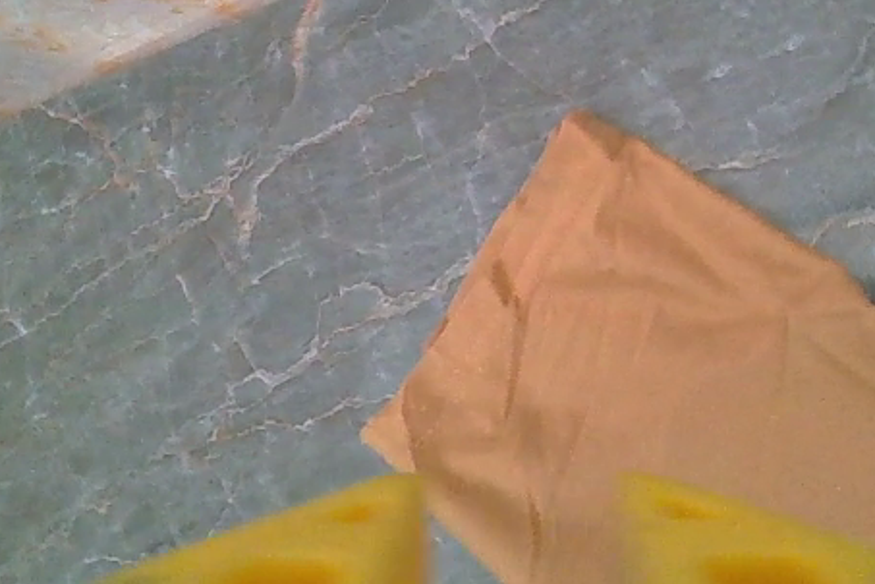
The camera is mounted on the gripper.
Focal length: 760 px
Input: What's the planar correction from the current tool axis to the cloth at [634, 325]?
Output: Right: 1.4 inches, down: 2.2 inches.
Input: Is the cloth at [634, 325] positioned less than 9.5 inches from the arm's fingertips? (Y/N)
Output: Y.
